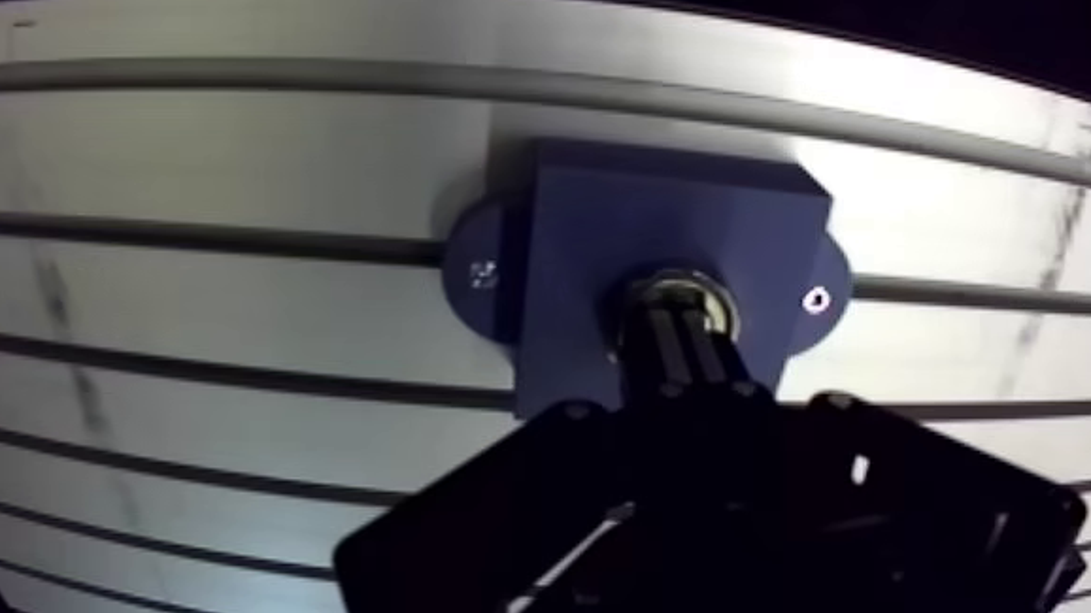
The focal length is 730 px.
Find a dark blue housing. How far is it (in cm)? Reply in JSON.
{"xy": [570, 266], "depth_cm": 17.8}
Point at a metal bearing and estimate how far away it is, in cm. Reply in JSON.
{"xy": [710, 300], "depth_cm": 17.6}
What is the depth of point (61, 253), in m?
0.199
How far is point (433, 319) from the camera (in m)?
0.214
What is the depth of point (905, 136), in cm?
19.4
